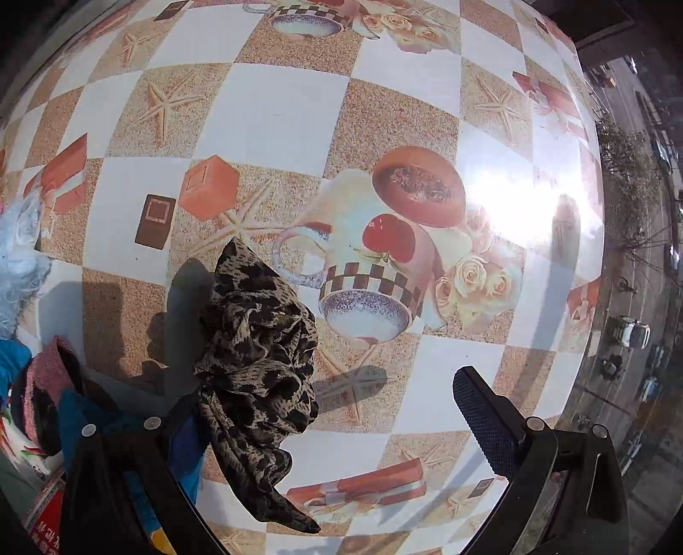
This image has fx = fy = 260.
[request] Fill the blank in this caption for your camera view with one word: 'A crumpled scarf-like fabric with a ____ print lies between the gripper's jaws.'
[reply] Leopard
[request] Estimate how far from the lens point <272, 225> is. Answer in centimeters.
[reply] 11.3 centimeters
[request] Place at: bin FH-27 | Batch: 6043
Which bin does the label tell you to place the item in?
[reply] The item should go in bin FH-27.
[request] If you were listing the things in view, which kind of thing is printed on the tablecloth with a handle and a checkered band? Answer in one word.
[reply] Mug
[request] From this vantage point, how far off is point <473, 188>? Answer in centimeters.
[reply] 12.7 centimeters
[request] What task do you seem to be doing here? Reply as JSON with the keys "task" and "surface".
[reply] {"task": "handling a piece of fabric", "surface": "table with a printed checkered covering"}
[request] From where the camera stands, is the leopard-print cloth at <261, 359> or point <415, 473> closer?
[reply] the leopard-print cloth at <261, 359>
